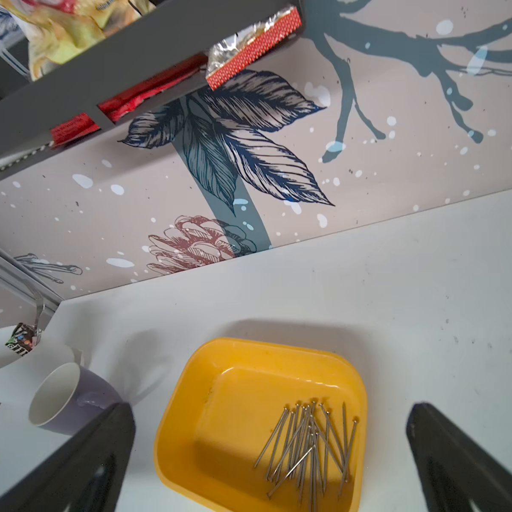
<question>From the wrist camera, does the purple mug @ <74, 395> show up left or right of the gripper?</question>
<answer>left</answer>
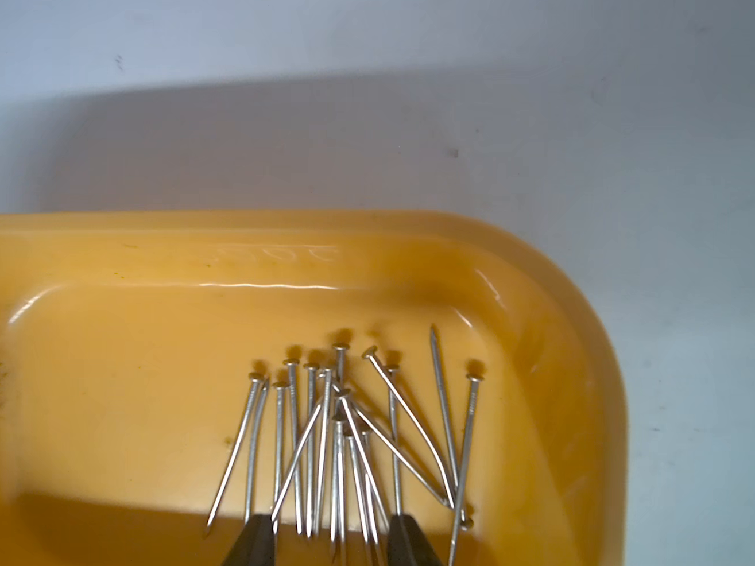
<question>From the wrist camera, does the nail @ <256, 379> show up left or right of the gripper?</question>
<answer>left</answer>
